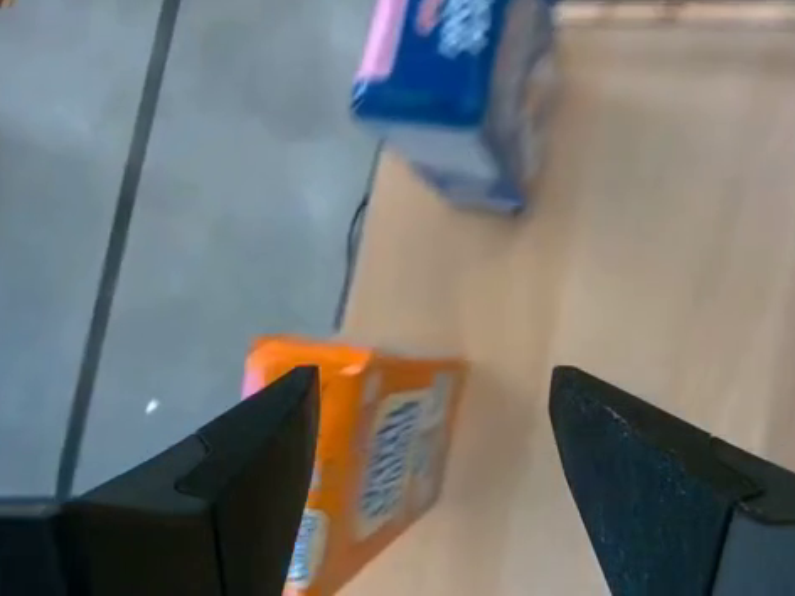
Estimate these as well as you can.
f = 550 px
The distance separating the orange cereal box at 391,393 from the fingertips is 65 mm.
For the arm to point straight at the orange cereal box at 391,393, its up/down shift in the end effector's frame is 32 mm down.
